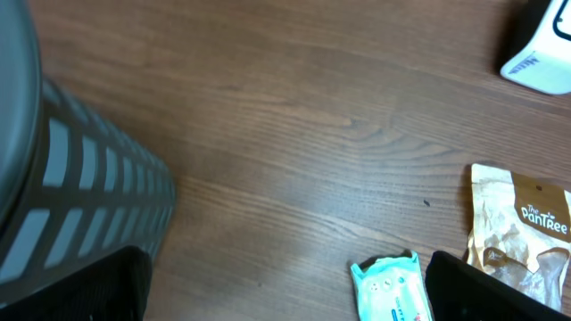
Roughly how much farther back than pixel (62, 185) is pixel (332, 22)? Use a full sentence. The offset in depth of pixel (332, 22) relative to pixel (62, 185) is 0.272m.
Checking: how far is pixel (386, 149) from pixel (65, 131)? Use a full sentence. The estimated distance from pixel (65, 131) to pixel (386, 149) is 0.324m.
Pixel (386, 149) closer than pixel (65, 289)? no
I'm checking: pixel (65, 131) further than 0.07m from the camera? yes
